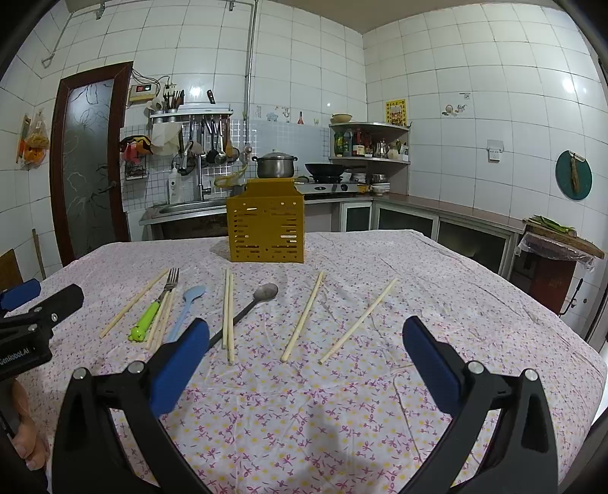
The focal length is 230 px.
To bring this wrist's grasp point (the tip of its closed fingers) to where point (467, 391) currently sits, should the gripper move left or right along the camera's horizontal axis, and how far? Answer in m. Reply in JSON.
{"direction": "right", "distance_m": 0.053}

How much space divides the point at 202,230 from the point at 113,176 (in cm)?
85.6

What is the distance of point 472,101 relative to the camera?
1205mm

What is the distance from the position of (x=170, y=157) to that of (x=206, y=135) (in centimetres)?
29.1

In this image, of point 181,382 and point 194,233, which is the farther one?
point 194,233

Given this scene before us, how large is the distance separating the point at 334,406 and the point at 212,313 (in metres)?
0.20

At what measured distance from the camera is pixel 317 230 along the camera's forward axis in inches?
61.21

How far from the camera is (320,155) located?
2.00 m

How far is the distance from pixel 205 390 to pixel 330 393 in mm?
109

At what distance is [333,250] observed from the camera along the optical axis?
0.52 meters

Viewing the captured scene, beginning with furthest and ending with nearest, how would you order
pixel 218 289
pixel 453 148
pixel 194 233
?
pixel 453 148 > pixel 194 233 > pixel 218 289

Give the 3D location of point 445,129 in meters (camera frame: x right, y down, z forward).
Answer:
(1.173, -1.006, 1.501)

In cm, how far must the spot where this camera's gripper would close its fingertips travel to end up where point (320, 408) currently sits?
9.7

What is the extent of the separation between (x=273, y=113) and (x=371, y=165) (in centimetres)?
112.6

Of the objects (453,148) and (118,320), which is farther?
(453,148)

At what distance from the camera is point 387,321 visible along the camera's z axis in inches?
10.68

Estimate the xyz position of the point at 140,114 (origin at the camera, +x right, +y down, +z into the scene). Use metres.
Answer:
(-1.118, -0.915, 1.094)

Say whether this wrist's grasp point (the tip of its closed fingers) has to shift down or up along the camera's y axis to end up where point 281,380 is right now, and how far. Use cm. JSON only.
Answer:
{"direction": "down", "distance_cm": 8.1}

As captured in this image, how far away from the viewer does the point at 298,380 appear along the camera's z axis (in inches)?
7.39

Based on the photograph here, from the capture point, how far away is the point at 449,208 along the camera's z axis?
1305mm

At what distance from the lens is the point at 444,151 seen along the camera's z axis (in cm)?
157.5

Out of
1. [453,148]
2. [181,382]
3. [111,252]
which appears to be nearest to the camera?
[181,382]

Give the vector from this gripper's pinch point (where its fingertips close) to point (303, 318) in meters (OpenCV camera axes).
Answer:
(-0.003, 0.047, 0.148)

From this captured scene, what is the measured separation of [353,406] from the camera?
15.7 cm

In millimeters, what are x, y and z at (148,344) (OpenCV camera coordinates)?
(-181, 110, 210)

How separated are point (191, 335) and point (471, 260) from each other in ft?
1.78

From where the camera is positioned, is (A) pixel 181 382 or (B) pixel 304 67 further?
(B) pixel 304 67
